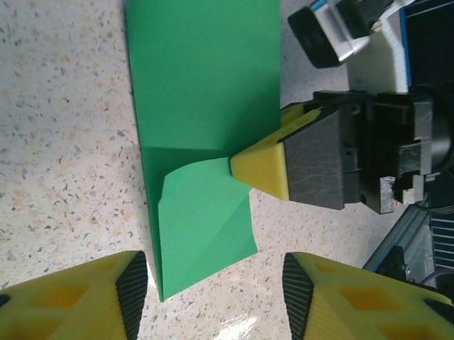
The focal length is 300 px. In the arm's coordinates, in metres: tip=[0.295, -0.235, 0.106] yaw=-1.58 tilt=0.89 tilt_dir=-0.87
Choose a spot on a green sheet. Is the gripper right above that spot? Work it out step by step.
Green sheet: at (204, 49)
Spot straight below the gripper: (95, 225)
Error right in the picture ≈ 0.052 m
Error up in the picture ≈ 0.106 m
Picture right, in the arm's axes = (cos(yaw), sin(yaw)) = (cos(-1.58), sin(-1.58)) = (-0.009, -1.000)
Picture up, in the arm's axes = (-sin(yaw), cos(yaw)) = (1.000, -0.009)
Move = error right * picture right + error up * picture up = 0.052 * (-0.009, -1.000) + 0.106 * (1.000, -0.009) = (0.106, -0.053) m
Target = tip + move = (0.295, -0.235) + (0.106, -0.053) = (0.401, -0.288) m
Distance to move = sqrt(0.106^2 + (-0.053)^2) = 0.119 m
Lined up (within 0.02 m)? 0.119 >= 0.02, so no
